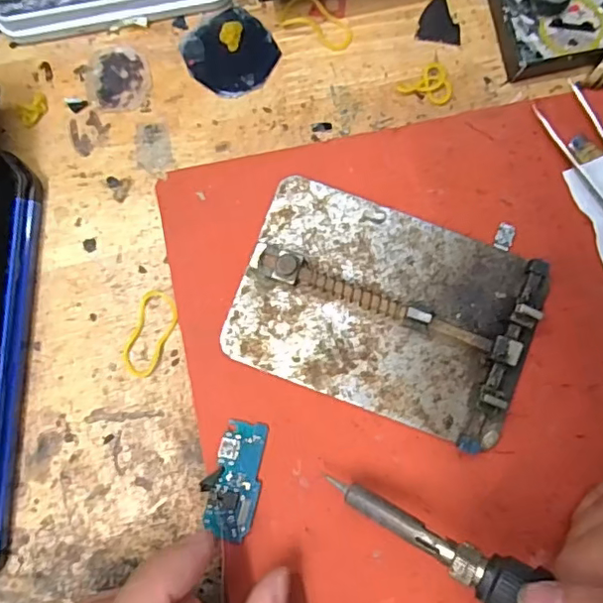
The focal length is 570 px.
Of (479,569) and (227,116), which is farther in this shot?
(227,116)

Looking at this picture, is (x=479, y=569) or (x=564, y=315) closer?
(x=479, y=569)

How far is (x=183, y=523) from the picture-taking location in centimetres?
23.0

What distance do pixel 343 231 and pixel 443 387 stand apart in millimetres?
75

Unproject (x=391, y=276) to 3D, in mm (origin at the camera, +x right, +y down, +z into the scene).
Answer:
(37, -10, 230)

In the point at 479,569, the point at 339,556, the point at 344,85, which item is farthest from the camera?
the point at 344,85

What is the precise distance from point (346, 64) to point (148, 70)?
8.6 cm

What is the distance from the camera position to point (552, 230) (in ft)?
0.764

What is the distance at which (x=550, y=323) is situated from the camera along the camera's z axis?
0.230 metres

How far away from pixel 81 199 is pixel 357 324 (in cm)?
12.8

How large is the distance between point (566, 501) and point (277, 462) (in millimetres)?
117

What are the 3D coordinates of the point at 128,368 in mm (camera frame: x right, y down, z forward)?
(-71, 28, 236)

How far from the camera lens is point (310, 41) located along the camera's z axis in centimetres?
24.7

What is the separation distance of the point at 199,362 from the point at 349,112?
0.407 feet

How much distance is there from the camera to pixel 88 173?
243mm

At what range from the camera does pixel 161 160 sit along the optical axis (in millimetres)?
244

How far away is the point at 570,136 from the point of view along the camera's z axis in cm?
23.6

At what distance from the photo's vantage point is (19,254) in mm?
229

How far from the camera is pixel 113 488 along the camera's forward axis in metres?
0.232

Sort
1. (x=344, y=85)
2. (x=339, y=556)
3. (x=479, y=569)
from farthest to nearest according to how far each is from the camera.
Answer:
(x=344, y=85) → (x=339, y=556) → (x=479, y=569)

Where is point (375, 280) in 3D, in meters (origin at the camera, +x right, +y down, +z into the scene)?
(0.030, -0.009, 0.230)

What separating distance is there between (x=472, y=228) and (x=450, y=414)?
0.077m
